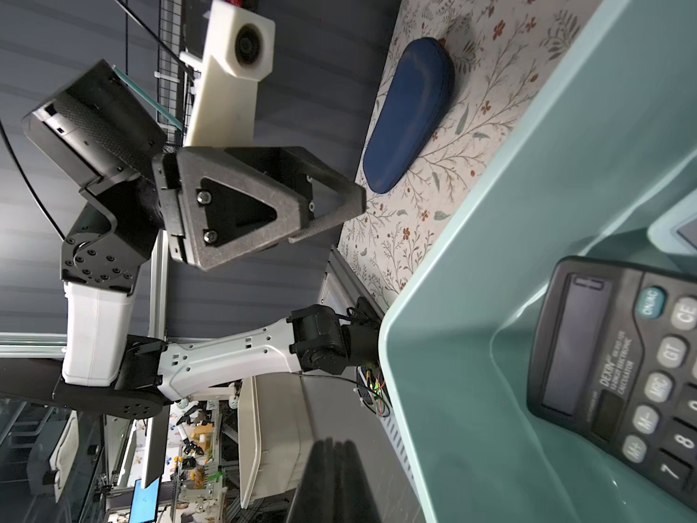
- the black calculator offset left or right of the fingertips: Right by 19 cm
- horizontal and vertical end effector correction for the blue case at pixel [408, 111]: Right by 9 cm, up by 8 cm
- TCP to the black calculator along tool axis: 7 cm
